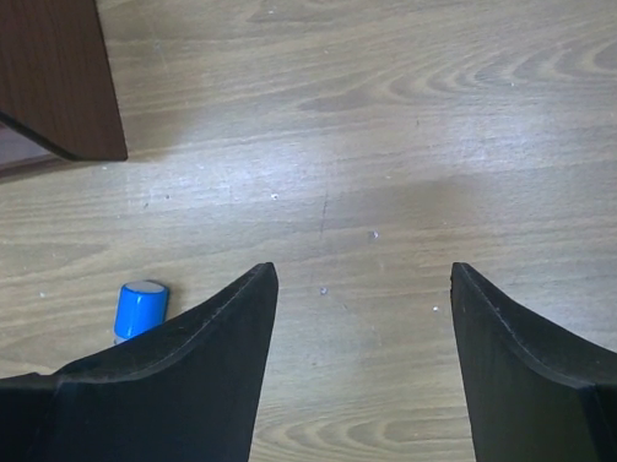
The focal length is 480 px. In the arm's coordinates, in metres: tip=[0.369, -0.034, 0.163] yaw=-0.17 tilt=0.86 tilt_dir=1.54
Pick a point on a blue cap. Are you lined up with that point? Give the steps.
Blue cap: pixel (141, 299)
Going straight down, the gripper lands at: (409, 236)
Offset right in the image: about -0.165 m
Offset up in the image: about -0.037 m
Image right, in the arm's axes = (cos(yaw), sin(yaw)) = (cos(-0.17), sin(-0.17)) = (0.986, -0.169)
Image up, in the arm's axes = (-sin(yaw), cos(yaw)) = (0.169, 0.986)
Move = offset right * image right + offset up * image up = -0.165 * (0.986, -0.169) + (-0.037) * (0.169, 0.986) = (-0.169, -0.009) m
Target = tip + move = (0.369, -0.034) + (-0.169, -0.009) = (0.200, -0.043) m
Distance to move = sqrt((-0.169)^2 + (-0.009)^2) = 0.169 m
Lined up (within 0.02 m)? 0.169 >= 0.02, so no
